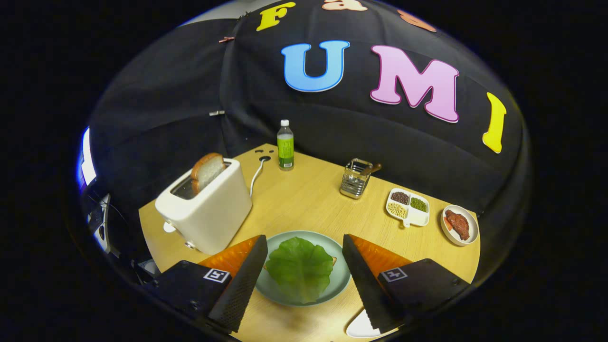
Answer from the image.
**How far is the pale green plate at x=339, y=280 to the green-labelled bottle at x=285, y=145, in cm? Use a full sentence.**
A string stretched from the pale green plate at x=339, y=280 to the green-labelled bottle at x=285, y=145 would measure 49.4 cm.

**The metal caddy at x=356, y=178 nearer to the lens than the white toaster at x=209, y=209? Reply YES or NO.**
NO.

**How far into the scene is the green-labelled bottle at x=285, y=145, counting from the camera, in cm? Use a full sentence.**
In this image, the depth of the green-labelled bottle at x=285, y=145 is roughly 54.4 cm.

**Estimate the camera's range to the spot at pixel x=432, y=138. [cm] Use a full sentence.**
In camera coordinates, the spot at pixel x=432, y=138 has a depth of 41.9 cm.

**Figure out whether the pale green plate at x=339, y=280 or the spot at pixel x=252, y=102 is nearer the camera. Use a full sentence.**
Between the spot at pixel x=252, y=102 and the pale green plate at x=339, y=280, the one closer to the camera is the pale green plate at x=339, y=280.

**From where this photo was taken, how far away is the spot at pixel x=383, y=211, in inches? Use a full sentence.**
Along the camera's viewing axis, the spot at pixel x=383, y=211 is 16.5 in out.

